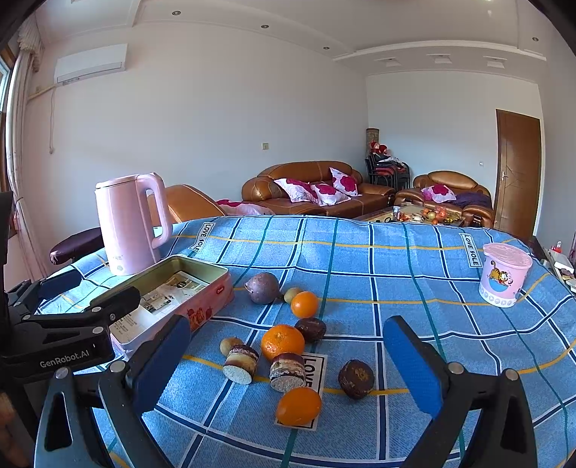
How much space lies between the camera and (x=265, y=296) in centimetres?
31.7

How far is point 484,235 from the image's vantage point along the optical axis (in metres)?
0.400

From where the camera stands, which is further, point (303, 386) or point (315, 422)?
point (303, 386)

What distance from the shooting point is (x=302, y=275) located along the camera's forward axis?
401 mm

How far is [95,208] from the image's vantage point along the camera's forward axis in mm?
1664

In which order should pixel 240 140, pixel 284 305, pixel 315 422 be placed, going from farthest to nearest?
1. pixel 240 140
2. pixel 284 305
3. pixel 315 422

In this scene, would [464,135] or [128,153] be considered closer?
[128,153]

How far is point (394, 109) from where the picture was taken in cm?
365.5

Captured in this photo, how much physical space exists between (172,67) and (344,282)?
2.739 meters

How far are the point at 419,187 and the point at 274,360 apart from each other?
12.678ft

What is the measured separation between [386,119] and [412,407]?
476.4 centimetres

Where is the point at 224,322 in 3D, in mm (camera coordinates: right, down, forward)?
(-87, 120, 293)

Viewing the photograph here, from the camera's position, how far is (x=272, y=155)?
291.1 cm

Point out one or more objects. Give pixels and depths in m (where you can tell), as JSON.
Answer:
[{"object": "pink lidded cup", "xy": [504, 278]}, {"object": "purple passion fruit", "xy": [262, 287], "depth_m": 0.315}, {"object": "blue checked tablecloth", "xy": [359, 261], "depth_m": 0.425}]

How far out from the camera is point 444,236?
1.374 feet

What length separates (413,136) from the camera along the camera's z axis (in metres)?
3.554

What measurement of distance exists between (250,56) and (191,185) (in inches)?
73.92

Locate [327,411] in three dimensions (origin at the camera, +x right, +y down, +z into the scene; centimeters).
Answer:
(3.6, 16.0, 16.4)
